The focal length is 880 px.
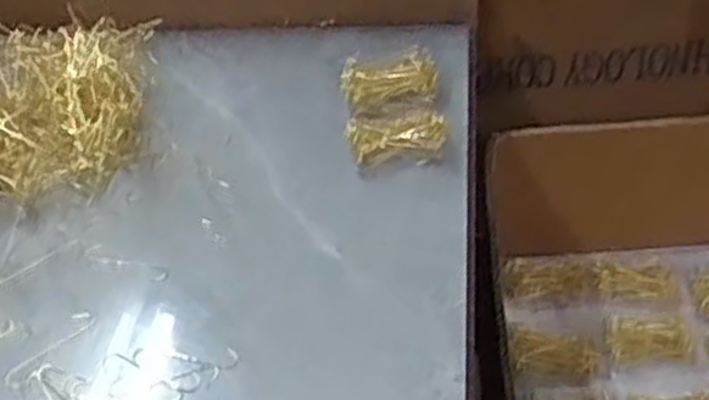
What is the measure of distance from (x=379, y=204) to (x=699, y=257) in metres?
0.391

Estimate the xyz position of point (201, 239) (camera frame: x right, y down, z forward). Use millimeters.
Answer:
(-106, 27, 604)

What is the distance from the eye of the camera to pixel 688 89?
866 millimetres

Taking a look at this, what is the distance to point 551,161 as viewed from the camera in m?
0.800

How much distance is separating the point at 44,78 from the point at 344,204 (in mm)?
271

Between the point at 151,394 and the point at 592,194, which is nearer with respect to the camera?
the point at 151,394

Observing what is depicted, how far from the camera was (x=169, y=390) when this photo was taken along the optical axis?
0.495 m

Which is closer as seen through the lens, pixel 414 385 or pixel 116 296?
pixel 414 385

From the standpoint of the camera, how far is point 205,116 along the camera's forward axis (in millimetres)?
714

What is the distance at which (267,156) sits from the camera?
67.0 cm

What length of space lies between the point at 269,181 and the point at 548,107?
354 millimetres

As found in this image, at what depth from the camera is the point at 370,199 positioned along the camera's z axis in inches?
24.20

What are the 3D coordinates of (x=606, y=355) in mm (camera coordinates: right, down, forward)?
(219, 136, 762)

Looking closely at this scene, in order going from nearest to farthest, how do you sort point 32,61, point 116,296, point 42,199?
point 116,296 → point 42,199 → point 32,61

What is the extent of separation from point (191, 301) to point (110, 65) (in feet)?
0.796

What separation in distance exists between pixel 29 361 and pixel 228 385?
12.4 cm

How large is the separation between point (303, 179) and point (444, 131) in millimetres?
108

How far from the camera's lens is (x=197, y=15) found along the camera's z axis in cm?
83.7

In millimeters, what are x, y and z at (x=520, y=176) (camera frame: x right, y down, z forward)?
(154, -22, 815)

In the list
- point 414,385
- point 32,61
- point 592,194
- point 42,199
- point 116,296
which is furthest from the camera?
point 592,194

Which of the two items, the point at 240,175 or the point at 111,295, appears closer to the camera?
the point at 111,295

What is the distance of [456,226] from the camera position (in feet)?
1.933

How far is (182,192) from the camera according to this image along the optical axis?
653 mm
